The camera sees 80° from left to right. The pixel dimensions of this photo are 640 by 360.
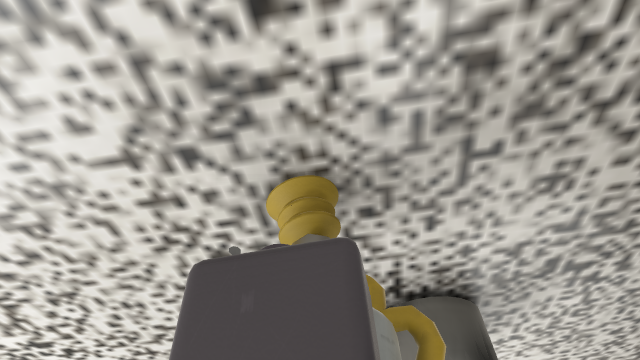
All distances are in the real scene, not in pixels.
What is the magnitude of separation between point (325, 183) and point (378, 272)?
6.3 cm

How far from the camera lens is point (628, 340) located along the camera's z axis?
0.774 feet

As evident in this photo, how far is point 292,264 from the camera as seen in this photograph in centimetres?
6.4

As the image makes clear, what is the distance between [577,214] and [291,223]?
0.365 feet

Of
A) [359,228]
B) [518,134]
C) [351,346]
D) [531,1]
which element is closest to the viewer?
[351,346]

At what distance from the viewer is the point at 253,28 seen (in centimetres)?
8.9

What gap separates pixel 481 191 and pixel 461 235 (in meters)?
0.025

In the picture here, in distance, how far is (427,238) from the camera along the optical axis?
0.493 ft

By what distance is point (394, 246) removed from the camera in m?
0.153

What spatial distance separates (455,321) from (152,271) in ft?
0.435

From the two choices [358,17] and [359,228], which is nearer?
[358,17]

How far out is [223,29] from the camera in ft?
0.291

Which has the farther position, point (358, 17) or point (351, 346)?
point (358, 17)

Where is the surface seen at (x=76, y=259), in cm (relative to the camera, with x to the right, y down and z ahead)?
(-9.5, 3.1, 14.8)

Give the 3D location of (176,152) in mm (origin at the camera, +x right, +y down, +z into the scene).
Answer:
(-43, -8, 113)

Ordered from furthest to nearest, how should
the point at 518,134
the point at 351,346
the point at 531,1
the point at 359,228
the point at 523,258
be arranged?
1. the point at 523,258
2. the point at 359,228
3. the point at 518,134
4. the point at 531,1
5. the point at 351,346

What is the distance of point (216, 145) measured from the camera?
0.369 ft

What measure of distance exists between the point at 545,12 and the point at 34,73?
12.5 centimetres

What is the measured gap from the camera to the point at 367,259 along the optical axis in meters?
0.158

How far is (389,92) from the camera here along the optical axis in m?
0.103

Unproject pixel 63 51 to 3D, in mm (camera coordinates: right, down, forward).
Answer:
(-61, -31, 90)

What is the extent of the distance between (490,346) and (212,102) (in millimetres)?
158

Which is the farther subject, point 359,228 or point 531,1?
point 359,228
